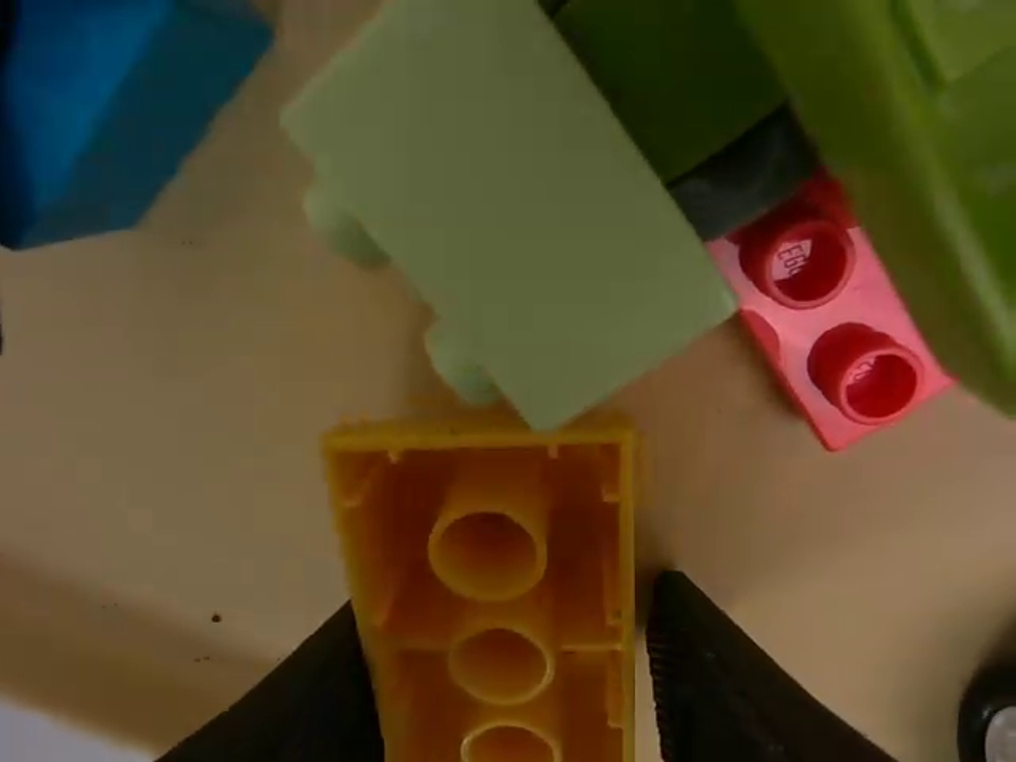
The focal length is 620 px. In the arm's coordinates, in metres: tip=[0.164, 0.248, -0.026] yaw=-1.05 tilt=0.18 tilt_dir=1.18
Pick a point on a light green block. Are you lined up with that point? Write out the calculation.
Light green block: pixel (456, 130)
Going straight down, the gripper lands at: (524, 612)
Gap right in the picture ≈ -0.002 m
Gap up in the picture ≈ 0.067 m
Picture right, in the arm's axes = (cos(yaw), sin(yaw)) = (cos(-1.05), sin(-1.05)) = (0.498, -0.867)
Picture up, in the arm's axes = (-sin(yaw), cos(yaw)) = (0.867, 0.498)
Move = gap right × picture right + gap up × picture up = -0.002 × (0.498, -0.867) + 0.067 × (0.867, 0.498) = (0.057, 0.035) m
Goal = tip + move = (0.164, 0.248) + (0.057, 0.035) = (0.221, 0.283) m
Length of the move = √(0.057² + 0.035²) = 0.067 m
Lined up (within 0.02 m)? 0.067 ≥ 0.02, so no
